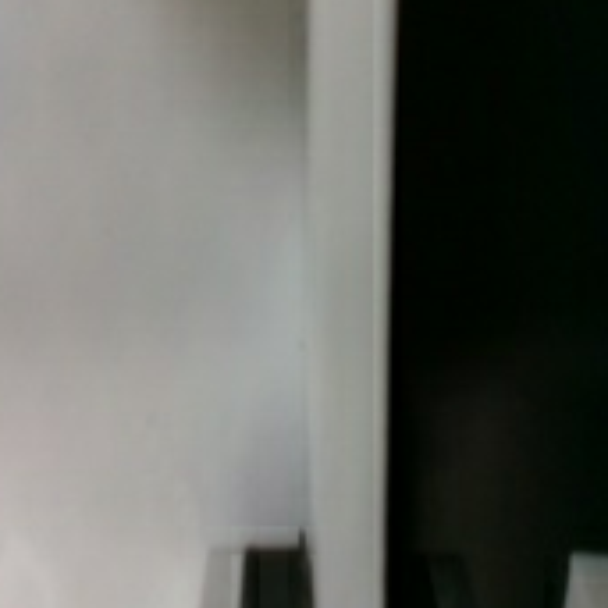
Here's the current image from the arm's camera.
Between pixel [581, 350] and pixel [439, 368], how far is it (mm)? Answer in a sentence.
The 3D distance between pixel [439, 368] and pixel [581, 350] comes to 22 millimeters.
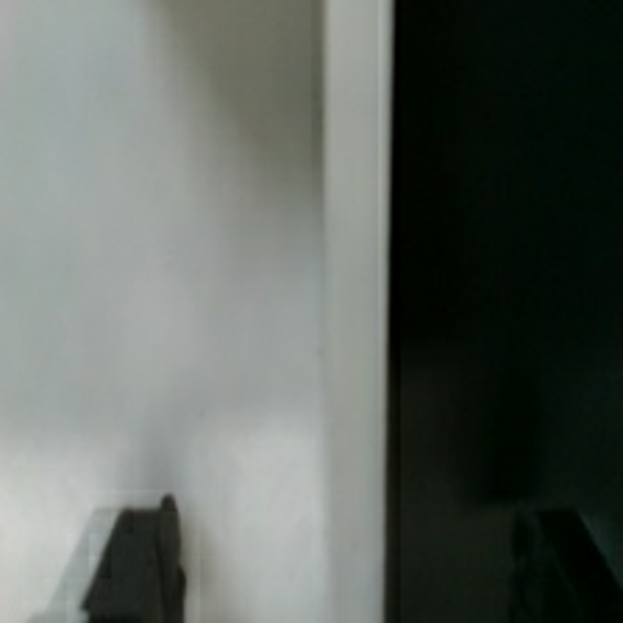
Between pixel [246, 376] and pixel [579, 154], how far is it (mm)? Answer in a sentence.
The 3D distance between pixel [579, 154] and pixel [246, 376] comes to 67 millimeters.
